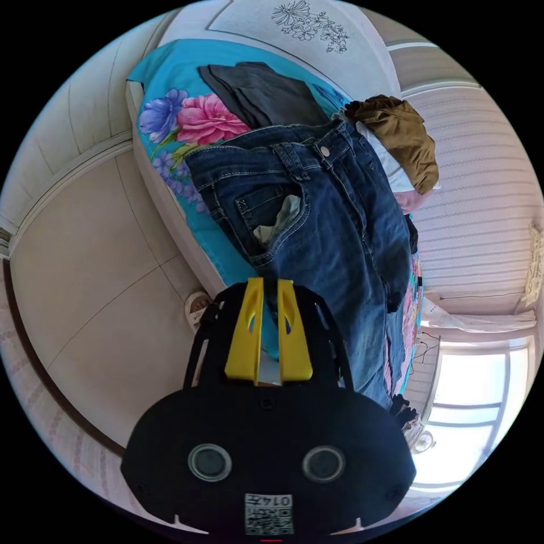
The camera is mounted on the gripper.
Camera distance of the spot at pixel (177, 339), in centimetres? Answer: About 51.9 cm.
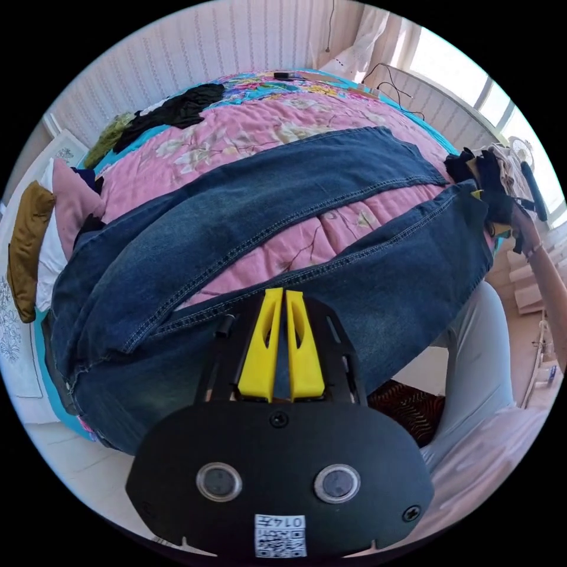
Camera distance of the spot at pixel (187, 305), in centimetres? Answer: About 17.7 cm.
